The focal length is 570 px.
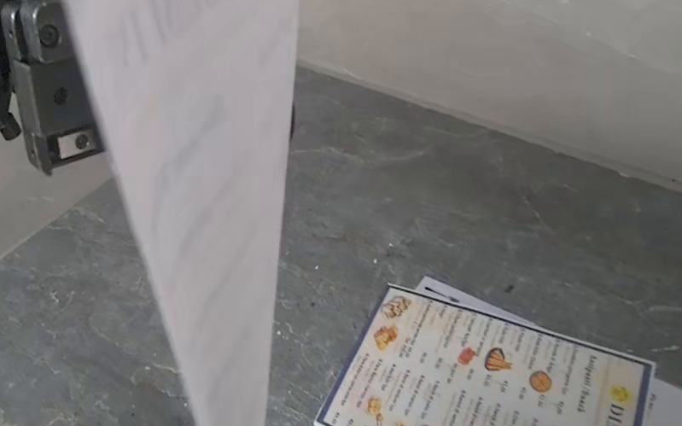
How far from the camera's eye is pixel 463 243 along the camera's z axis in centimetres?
59.1

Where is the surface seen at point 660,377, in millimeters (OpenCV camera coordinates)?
(222, 108, 476)

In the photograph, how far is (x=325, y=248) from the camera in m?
0.617

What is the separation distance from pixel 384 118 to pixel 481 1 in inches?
7.24

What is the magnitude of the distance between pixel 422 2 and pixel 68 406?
0.559 metres

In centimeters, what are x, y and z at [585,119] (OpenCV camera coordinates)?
(23.7, -9.0, 63.0)

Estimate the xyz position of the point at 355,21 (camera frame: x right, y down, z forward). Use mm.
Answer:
(13, -242, 776)

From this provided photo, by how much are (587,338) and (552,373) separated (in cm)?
4.2

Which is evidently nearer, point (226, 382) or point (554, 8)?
point (226, 382)

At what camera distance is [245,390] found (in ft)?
0.306

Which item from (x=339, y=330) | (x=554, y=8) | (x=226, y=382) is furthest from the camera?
(x=554, y=8)

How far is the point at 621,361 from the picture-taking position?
488 mm

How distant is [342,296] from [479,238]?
142mm

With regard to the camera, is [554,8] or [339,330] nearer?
[339,330]

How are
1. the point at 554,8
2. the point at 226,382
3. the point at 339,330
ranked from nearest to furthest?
the point at 226,382, the point at 339,330, the point at 554,8

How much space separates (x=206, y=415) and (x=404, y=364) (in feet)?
1.454

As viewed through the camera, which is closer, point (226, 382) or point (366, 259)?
point (226, 382)

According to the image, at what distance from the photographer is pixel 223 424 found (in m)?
0.085

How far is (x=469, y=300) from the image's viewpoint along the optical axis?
1.788ft

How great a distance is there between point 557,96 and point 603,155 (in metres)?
0.072

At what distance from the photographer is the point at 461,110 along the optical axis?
736 millimetres

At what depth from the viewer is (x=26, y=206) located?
30.67 inches

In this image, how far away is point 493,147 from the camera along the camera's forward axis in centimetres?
68.2
